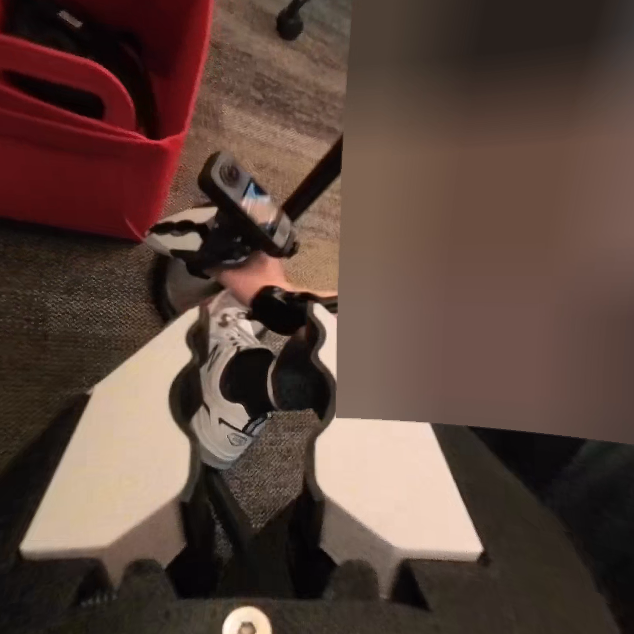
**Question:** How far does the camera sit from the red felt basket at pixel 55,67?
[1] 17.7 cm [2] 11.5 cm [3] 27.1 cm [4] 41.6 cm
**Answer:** 4

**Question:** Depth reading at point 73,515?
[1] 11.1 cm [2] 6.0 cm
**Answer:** 2

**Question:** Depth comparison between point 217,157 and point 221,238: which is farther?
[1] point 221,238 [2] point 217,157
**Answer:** 1

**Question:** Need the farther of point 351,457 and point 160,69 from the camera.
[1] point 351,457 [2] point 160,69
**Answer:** 2

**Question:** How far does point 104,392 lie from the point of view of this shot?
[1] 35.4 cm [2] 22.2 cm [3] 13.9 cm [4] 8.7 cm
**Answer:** 4

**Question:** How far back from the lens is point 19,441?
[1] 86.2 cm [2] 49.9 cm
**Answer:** 2

